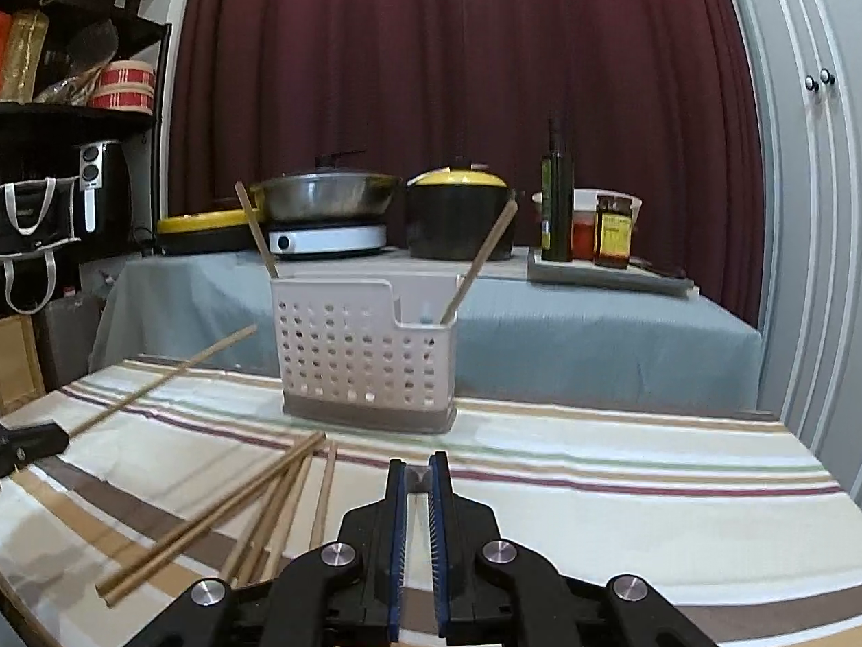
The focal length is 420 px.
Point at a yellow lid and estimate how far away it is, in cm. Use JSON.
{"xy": [230, 216], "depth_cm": 81.7}
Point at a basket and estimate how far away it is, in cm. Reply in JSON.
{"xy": [363, 353], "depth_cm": 39.5}
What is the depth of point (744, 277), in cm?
75.7
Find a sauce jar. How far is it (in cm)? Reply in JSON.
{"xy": [614, 210], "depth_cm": 62.2}
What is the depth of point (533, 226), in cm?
104.0
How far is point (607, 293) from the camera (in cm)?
59.9
